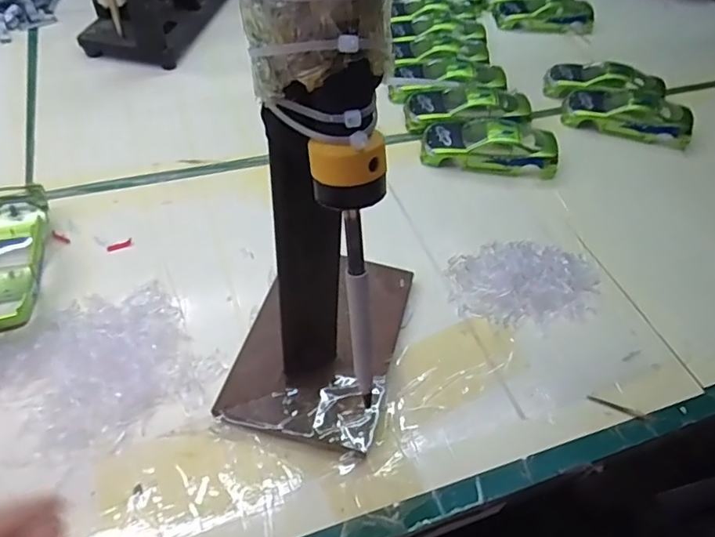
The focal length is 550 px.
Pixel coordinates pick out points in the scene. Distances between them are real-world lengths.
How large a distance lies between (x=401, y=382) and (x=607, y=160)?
33.7 centimetres

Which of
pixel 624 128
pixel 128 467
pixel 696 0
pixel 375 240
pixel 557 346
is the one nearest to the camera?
pixel 128 467

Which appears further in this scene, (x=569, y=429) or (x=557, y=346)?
(x=557, y=346)

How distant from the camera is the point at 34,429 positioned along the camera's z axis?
13.25 inches

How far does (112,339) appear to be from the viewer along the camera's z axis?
372mm

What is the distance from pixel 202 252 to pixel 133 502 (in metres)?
0.193

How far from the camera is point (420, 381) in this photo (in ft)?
1.230

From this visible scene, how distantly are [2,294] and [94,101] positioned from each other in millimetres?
251

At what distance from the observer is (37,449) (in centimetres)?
32.9

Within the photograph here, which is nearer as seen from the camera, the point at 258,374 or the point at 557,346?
the point at 258,374

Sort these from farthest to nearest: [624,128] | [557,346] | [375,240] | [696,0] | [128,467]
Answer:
[696,0], [624,128], [375,240], [557,346], [128,467]

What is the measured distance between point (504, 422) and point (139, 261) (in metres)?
0.296

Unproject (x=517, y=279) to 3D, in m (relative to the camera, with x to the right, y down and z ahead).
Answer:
(0.124, 0.008, 0.423)

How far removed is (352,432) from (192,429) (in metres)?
0.100

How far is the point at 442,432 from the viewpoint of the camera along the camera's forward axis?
1.158 feet

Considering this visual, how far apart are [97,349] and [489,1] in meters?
0.658

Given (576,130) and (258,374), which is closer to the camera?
(258,374)

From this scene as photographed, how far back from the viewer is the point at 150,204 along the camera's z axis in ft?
1.537

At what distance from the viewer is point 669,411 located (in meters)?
0.373

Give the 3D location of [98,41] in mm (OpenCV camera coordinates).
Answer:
(-284, -249, 596)

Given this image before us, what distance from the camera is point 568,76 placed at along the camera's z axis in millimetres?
596

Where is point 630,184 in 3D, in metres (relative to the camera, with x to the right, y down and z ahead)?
(0.264, -0.081, 0.523)

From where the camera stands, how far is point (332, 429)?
0.340 meters
